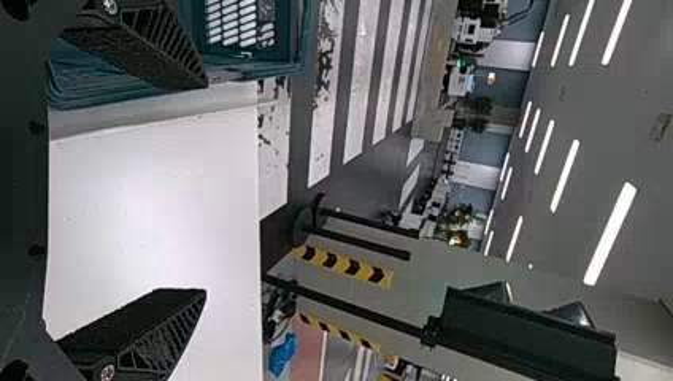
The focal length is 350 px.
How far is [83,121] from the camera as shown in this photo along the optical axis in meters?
0.341

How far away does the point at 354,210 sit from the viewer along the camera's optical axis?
4139 mm

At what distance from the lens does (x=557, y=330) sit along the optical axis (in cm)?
152.1

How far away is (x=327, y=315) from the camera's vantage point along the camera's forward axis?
112.07 inches

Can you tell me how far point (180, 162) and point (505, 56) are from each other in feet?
49.924

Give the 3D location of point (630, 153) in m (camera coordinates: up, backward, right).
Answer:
(0.377, -3.596, 3.104)

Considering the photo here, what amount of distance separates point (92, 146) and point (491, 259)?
3092mm

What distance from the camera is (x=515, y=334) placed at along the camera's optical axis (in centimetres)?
157.3

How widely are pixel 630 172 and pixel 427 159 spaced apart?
263.93 inches

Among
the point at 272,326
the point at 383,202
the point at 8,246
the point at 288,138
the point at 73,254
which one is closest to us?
the point at 8,246

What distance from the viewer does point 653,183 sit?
9.974ft

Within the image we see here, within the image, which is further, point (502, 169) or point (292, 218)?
point (502, 169)

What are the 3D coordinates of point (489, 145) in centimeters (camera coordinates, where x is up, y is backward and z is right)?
(178.4, -1401.6, 624.7)

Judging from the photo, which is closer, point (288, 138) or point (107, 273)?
point (107, 273)

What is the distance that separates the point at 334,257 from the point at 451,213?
8664 mm

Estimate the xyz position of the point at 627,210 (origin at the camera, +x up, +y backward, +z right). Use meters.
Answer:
(-0.211, -3.341, 2.853)

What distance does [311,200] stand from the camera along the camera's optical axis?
9.425 ft

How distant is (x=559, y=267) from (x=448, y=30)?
482.8cm

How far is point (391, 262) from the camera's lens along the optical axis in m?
2.732

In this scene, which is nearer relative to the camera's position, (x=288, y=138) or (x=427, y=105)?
(x=288, y=138)

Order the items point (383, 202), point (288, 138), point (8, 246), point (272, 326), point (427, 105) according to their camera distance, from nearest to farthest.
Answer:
point (8, 246) → point (288, 138) → point (272, 326) → point (383, 202) → point (427, 105)

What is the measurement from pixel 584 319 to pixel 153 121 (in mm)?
2006

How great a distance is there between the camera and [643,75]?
3.738 metres
